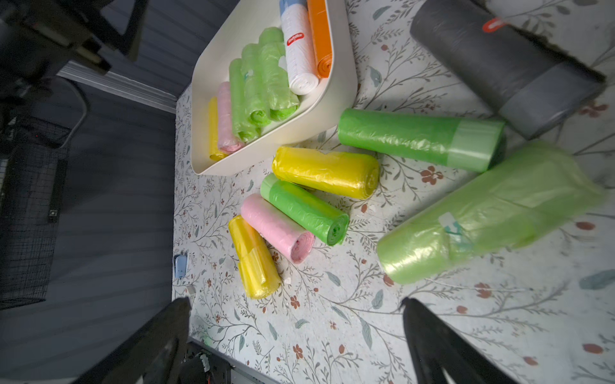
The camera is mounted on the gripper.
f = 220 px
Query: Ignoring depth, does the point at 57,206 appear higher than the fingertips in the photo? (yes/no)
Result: yes
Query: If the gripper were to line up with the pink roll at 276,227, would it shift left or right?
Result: left
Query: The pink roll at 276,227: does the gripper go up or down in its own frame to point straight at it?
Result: down
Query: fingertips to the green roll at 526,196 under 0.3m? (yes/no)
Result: yes
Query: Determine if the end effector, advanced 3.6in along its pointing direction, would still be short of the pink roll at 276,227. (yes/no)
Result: yes
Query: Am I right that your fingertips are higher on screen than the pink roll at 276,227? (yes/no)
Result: no
